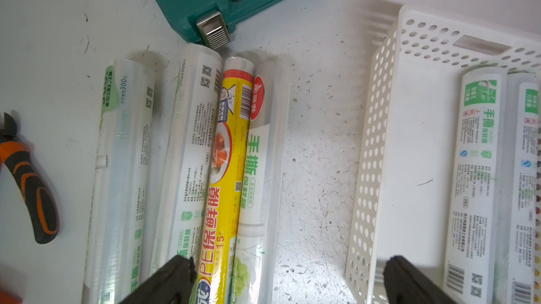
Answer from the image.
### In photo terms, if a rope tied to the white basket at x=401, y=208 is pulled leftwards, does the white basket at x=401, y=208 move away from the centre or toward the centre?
toward the centre

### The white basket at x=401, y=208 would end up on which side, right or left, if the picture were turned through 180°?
left

